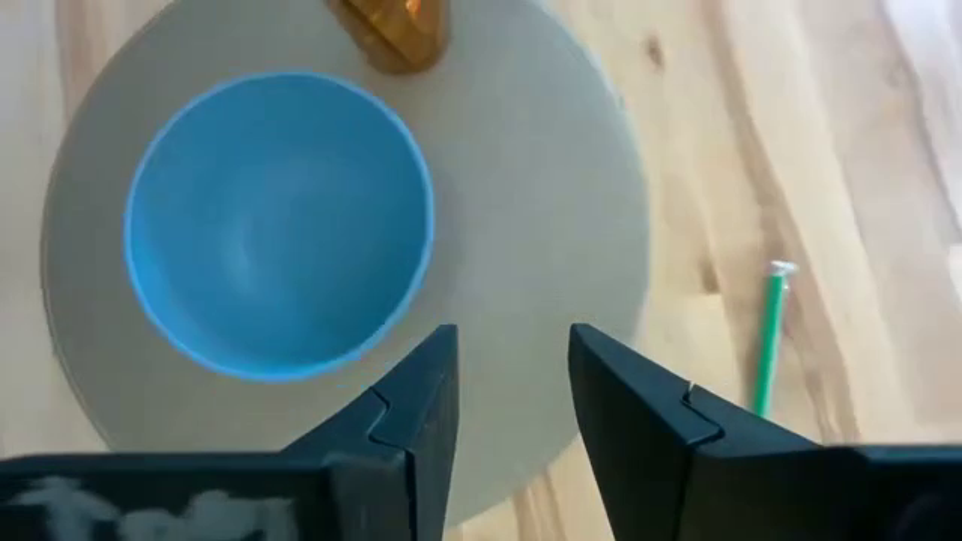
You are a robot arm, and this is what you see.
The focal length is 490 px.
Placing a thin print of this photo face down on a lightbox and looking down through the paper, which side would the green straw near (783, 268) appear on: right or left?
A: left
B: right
A
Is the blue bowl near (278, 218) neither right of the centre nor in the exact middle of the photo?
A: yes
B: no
A
